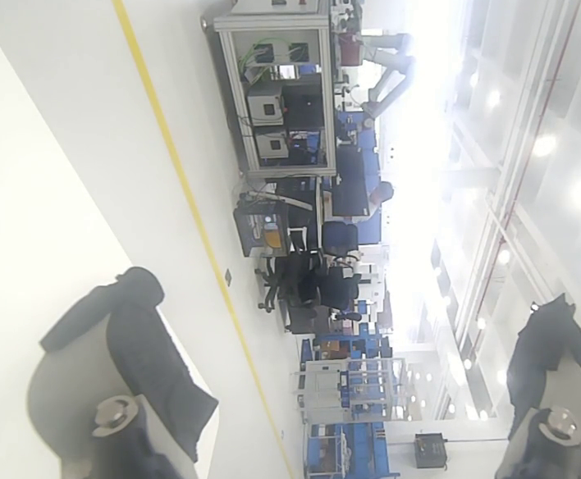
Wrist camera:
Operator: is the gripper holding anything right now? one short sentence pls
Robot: No, the gripper is open with nothing visible between its fingers.
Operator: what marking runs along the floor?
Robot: a solid yellow line
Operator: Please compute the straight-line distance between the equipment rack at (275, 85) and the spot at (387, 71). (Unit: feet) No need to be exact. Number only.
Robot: 3
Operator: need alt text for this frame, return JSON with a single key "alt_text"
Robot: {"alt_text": "Sideways wrist-camera view of a bright workshop with a metal-framed equipment cabinet, office chairs and blue workstations, with dark gripper fingers in the foreground."}
